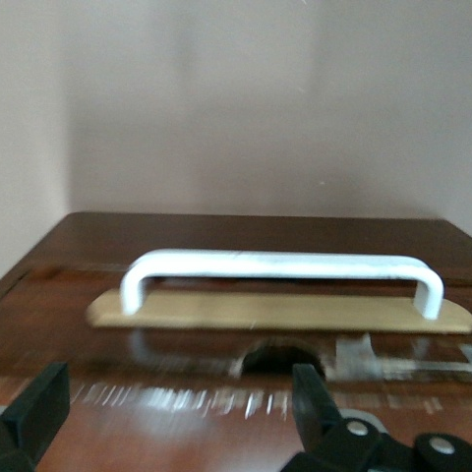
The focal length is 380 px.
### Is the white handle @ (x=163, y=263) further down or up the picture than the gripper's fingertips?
In the picture, the white handle @ (x=163, y=263) appears further up.

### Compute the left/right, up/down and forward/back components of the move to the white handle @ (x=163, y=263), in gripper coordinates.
In the gripper's own frame, the offset from the fingertips to the white handle @ (x=163, y=263) is 0.4 in left, 1.8 in up and 1.6 in forward.

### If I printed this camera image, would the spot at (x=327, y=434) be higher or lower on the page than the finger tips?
The spot at (x=327, y=434) is lower in the camera image.

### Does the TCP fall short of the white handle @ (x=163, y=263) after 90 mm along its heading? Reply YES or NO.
NO

